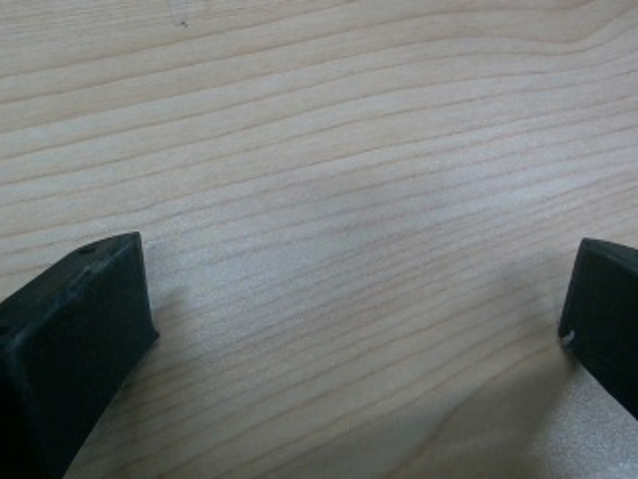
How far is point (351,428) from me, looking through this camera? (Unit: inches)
About 3.6in

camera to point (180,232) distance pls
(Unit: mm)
About 109mm

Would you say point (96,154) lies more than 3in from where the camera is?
Yes

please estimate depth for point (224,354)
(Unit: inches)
About 3.8in

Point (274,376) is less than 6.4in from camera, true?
Yes

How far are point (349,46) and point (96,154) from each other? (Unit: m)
About 0.082m

